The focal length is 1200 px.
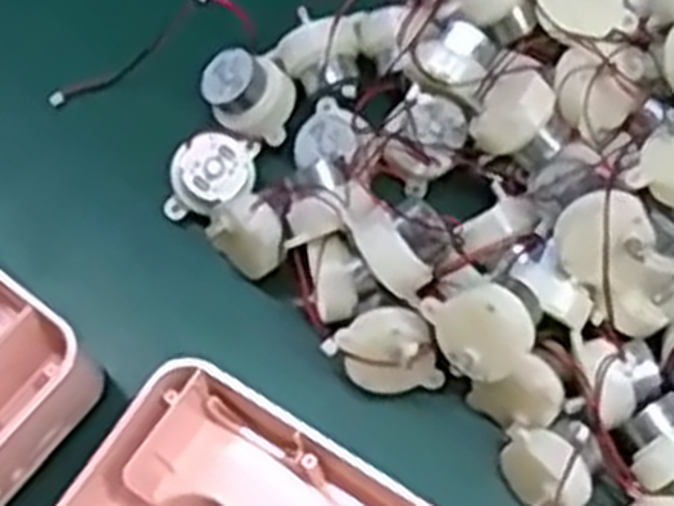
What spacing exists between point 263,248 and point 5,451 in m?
0.114

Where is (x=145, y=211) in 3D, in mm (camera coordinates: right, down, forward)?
(-74, -16, 478)

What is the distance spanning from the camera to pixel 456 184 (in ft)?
1.552

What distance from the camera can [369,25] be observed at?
0.482 m

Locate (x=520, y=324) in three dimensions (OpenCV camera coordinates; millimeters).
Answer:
(61, 24, 391)

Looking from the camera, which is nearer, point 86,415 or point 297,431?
point 297,431

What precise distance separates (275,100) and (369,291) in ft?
0.292

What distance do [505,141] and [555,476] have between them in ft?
0.386

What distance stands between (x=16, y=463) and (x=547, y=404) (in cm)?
18.7

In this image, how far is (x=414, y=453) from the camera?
17.05 inches

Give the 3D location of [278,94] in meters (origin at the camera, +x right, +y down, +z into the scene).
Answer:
(-0.022, -0.062, 0.474)

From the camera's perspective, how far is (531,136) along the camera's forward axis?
41.8 cm

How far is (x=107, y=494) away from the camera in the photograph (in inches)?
16.77

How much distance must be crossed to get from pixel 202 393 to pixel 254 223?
6.5cm

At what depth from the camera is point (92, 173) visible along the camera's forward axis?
1.616 feet

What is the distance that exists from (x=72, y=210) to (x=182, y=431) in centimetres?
10.9

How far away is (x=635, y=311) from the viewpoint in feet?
1.358

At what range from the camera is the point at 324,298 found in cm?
43.2

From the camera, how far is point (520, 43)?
45.9cm

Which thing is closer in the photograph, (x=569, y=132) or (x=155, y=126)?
(x=569, y=132)
